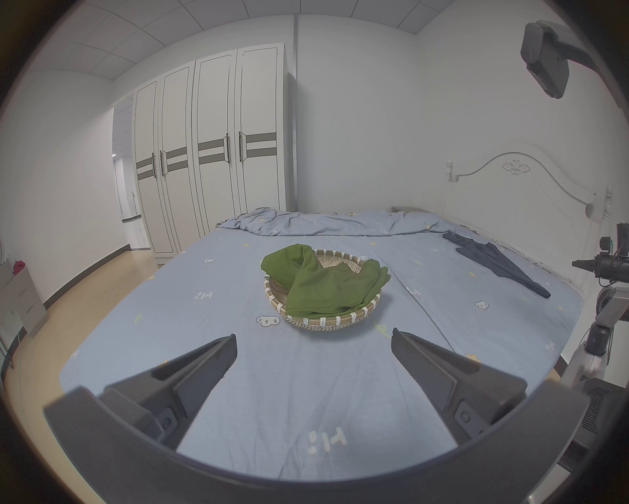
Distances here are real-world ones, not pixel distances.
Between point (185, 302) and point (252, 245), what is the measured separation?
0.43 m

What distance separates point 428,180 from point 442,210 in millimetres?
410

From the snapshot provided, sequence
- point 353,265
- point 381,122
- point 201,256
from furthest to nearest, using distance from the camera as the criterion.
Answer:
point 381,122, point 201,256, point 353,265

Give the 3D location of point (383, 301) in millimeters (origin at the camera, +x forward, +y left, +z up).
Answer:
(414, -181, -128)

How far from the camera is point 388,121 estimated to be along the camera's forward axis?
154.0cm

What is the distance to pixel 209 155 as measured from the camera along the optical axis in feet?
3.79

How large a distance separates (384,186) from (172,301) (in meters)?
2.13

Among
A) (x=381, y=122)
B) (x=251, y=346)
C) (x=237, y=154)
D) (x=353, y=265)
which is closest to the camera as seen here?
(x=251, y=346)

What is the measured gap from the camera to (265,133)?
113.8 cm

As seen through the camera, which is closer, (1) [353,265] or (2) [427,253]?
(1) [353,265]

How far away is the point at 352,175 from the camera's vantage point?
5.867ft

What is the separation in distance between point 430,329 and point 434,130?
6.883 ft

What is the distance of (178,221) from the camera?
1.36 metres

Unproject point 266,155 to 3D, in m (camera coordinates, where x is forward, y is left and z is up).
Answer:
(1.210, 0.375, 0.763)

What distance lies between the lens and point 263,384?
8.77 inches

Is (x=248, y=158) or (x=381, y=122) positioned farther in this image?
(x=381, y=122)

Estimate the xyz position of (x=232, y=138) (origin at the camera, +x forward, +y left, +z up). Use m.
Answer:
(1.125, 0.660, 0.913)

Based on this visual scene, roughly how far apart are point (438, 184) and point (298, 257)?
1.86m

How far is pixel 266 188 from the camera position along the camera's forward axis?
132.0 centimetres

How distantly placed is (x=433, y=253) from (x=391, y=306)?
1.607ft

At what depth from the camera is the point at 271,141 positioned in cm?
116.8

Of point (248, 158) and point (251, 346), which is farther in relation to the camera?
point (248, 158)

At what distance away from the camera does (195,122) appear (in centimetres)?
102.6
